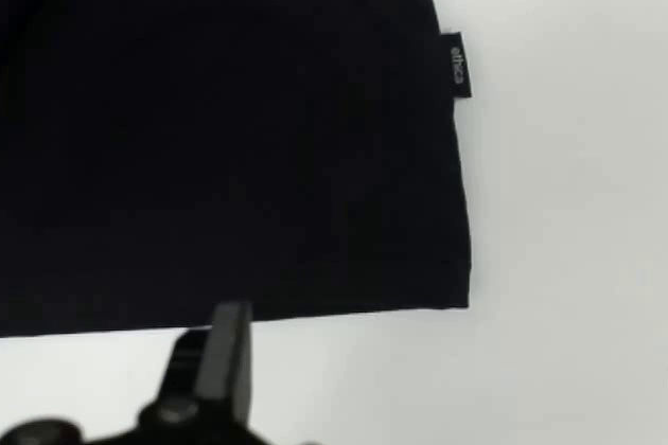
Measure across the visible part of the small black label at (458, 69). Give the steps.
True size ≈ 2.4 cm
Endpoints: (451, 33), (465, 97)
Apparent size = √((465 - 451)² + (97 - 33)²) = 66 px
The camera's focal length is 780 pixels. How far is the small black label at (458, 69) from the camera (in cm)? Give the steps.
Distance = focal length × true size / apparent size = 780 × 2.4 / 66 = 28.4 cm
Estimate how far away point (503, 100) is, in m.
0.298
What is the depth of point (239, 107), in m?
0.316
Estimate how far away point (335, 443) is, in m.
0.377
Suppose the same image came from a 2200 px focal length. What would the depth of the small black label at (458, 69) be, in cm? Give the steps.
Distance = focal length × true size / apparent size = 2200 × 2.4 / 66 = 80.0 cm
